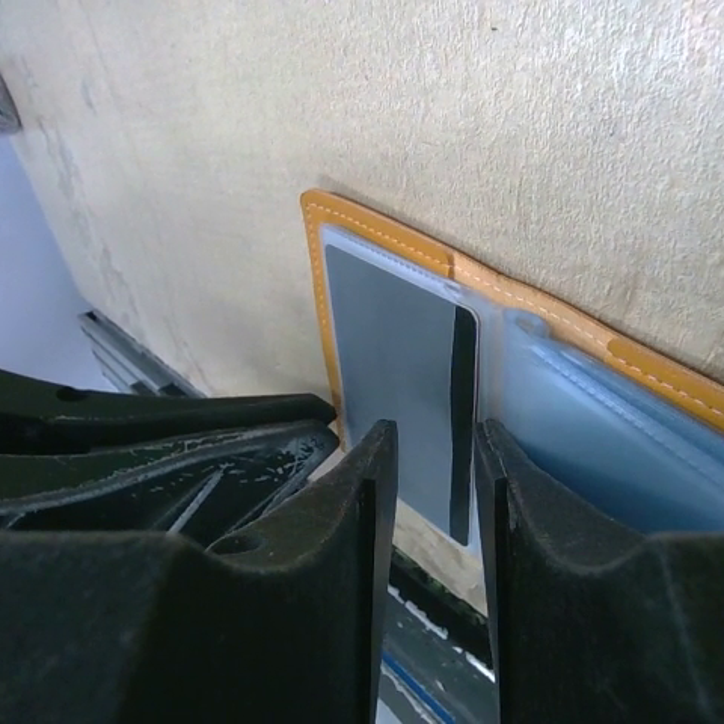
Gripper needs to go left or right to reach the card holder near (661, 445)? Right
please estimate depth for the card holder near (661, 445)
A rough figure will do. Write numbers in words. Eleven centimetres
